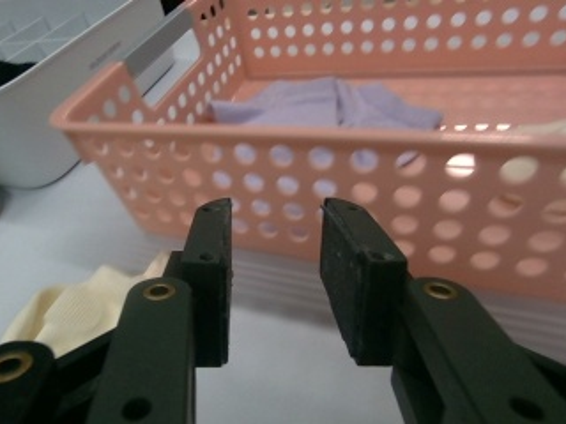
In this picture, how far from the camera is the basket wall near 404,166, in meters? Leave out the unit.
0.134
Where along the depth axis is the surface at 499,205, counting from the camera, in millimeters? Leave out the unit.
135
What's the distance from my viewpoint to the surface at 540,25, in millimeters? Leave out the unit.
262
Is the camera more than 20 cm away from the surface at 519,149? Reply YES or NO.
NO
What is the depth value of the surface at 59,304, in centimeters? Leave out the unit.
18.4
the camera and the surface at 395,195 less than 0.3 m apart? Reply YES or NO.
YES
